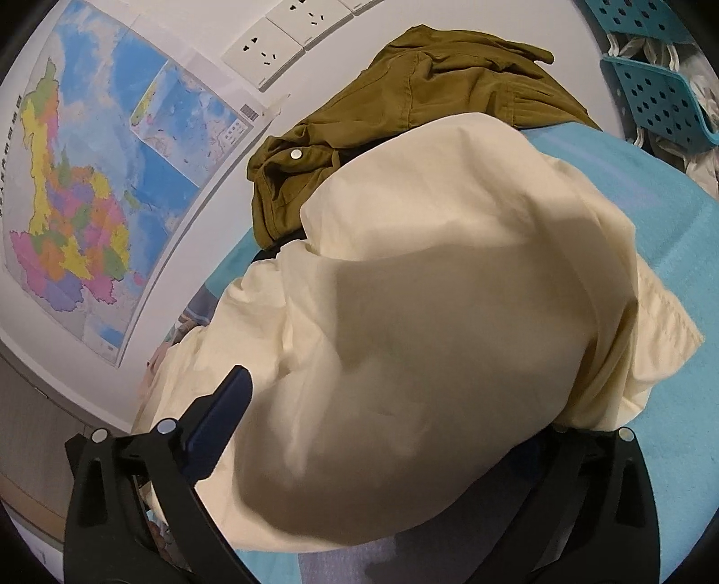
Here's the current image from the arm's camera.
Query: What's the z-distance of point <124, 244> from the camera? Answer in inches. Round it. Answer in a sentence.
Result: The camera is 16 inches from point <124, 244>.
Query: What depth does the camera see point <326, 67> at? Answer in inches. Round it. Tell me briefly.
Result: Depth: 11 inches.
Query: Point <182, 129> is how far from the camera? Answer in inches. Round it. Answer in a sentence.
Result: It's about 12 inches away.
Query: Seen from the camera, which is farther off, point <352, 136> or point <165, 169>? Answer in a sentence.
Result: My answer is point <165, 169>.
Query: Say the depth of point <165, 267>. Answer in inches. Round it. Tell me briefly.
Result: Depth: 18 inches.
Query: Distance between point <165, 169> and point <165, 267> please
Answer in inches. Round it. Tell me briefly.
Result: About 8 inches.
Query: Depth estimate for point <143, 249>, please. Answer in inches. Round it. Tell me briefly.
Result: Roughly 17 inches from the viewpoint.
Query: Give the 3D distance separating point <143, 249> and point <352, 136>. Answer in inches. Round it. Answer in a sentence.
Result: They're about 18 inches apart.
